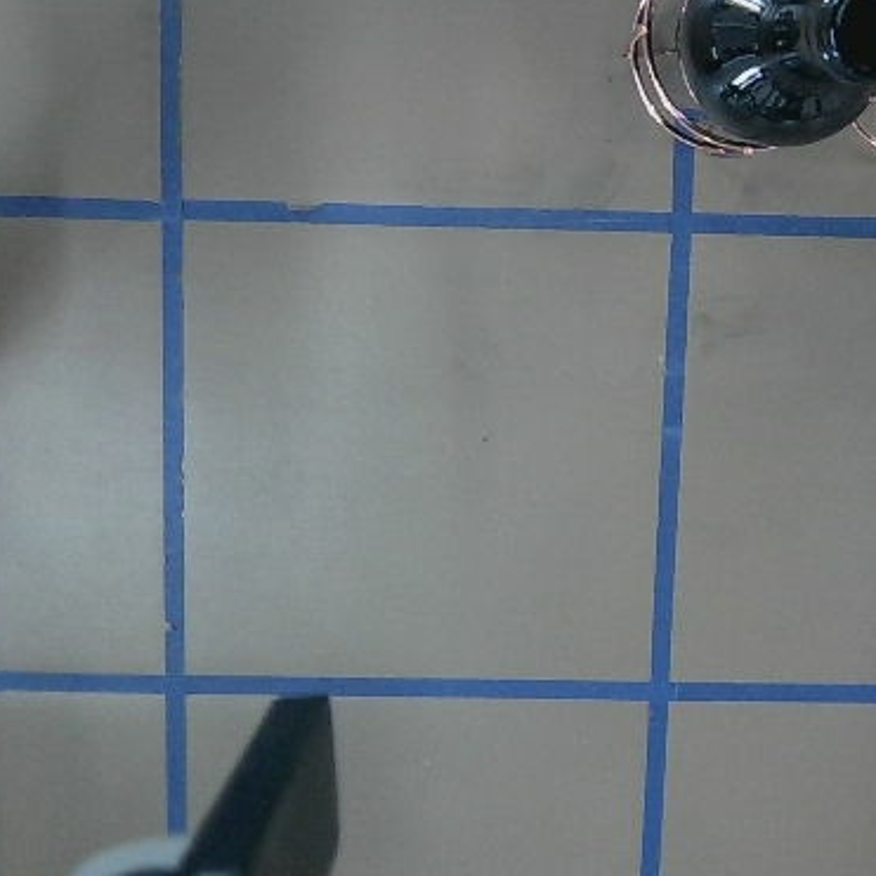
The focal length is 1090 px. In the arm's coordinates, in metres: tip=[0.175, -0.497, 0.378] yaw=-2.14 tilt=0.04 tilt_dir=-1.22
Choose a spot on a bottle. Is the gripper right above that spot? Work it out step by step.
Bottle: at (834, 38)
Spot straight below the gripper: (588, 380)
Gap right in the image ~ 0.056 m
Gap up in the image ~ 0.118 m
Image right, in the arm's axes = (cos(yaw), sin(yaw)) = (cos(-2.14), sin(-2.14)) = (-0.539, -0.842)
Image up, in the arm's axes = (-sin(yaw), cos(yaw)) = (0.842, -0.539)
Move = gap right * image right + gap up * image up = 0.056 * (-0.539, -0.842) + 0.118 * (0.842, -0.539) = (0.069, -0.111) m
New position = tip + move = (0.175, -0.497) + (0.069, -0.111) = (0.244, -0.608) m
Distance to move = sqrt(0.069**2 + (-0.111)**2) = 0.131 m
Lined up (within 0.02 m)? 0.131 >= 0.02, so no
